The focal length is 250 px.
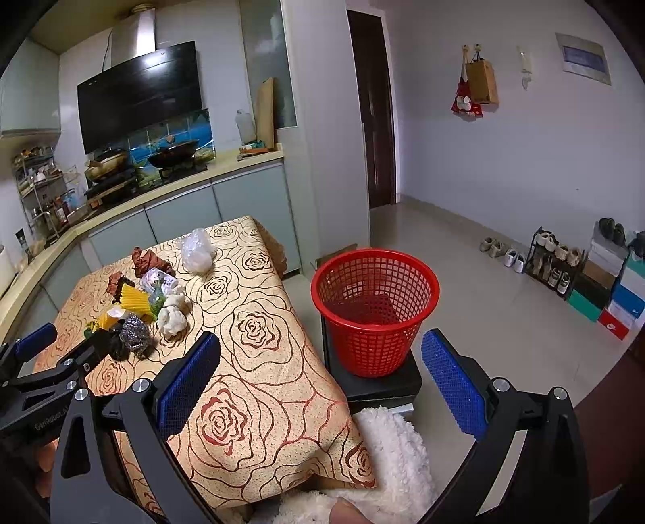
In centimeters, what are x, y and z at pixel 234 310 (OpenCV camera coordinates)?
(-13.3, 7.1, 36.3)

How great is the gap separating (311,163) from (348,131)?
0.780 feet

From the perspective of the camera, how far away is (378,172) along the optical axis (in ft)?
7.404

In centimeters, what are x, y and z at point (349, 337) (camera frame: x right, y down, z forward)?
(4.2, 10.6, 35.1)

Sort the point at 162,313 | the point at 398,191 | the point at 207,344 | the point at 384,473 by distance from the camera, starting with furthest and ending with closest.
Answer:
1. the point at 398,191
2. the point at 162,313
3. the point at 384,473
4. the point at 207,344

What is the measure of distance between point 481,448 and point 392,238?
1.898 m

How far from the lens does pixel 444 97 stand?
1481mm

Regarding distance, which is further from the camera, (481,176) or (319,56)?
(481,176)

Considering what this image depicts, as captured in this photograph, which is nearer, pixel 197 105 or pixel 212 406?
pixel 212 406

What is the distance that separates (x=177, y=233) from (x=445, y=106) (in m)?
2.109

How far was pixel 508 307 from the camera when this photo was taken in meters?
1.078

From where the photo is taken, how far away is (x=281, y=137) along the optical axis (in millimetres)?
1107

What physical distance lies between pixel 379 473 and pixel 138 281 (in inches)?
23.93

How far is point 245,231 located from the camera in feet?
1.994

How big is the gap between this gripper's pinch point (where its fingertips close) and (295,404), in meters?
0.150

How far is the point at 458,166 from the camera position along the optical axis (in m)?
1.716

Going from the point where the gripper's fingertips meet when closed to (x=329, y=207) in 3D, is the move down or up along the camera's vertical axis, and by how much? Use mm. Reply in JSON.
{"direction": "up", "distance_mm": 305}

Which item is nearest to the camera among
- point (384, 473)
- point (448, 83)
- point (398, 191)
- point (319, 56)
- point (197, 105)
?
point (384, 473)

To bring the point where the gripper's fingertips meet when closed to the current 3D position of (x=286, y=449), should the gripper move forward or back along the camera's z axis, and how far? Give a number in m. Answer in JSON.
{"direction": "forward", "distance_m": 0.058}

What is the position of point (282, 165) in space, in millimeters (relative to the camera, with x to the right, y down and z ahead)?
(-195, -513, 1204)

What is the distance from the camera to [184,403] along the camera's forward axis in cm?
6.9

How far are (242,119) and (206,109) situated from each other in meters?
0.269

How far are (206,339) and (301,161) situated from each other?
3.451ft

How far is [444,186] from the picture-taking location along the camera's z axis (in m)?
1.942

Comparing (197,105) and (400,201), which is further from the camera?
(400,201)

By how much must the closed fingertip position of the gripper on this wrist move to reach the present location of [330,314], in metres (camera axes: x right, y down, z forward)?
(0.013, 0.032, 0.210)

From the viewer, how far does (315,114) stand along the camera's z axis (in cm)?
90.0
